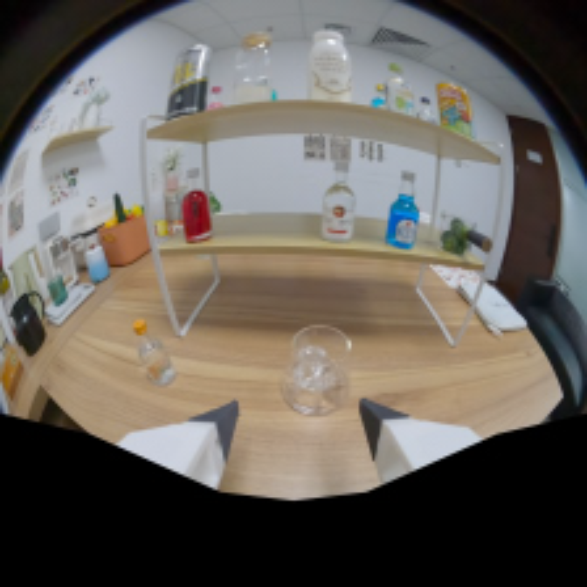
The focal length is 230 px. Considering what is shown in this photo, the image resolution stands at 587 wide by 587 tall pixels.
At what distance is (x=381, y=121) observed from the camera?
0.632 feet

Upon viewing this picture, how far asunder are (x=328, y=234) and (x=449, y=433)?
0.793 ft

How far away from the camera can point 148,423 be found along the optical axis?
20.8cm

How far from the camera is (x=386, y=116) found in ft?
0.555

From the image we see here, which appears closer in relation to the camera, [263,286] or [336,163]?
[336,163]

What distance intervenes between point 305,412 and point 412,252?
0.761 ft

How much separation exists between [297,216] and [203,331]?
0.267 meters

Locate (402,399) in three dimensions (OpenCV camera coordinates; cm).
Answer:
(14.2, 13.6, 25.2)

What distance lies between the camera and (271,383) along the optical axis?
0.930 feet

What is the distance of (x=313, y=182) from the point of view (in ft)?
6.111

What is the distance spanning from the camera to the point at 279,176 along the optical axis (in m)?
1.855

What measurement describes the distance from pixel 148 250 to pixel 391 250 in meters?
0.816

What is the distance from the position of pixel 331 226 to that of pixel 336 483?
285 millimetres

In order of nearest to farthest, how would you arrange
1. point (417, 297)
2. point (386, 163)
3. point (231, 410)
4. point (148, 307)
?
1. point (231, 410)
2. point (148, 307)
3. point (417, 297)
4. point (386, 163)

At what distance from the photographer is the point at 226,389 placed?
0.894 feet

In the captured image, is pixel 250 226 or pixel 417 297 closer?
pixel 250 226

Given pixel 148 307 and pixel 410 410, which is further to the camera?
pixel 148 307

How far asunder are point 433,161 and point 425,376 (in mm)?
2247

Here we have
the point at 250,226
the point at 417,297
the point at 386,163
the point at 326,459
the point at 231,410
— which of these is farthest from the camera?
the point at 386,163

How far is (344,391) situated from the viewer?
0.795 feet

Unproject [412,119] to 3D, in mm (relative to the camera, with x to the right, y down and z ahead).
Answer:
(130, -192, 163)

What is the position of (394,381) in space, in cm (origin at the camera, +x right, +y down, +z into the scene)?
(14.0, 12.0, 28.0)

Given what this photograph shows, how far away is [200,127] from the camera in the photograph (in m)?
0.216
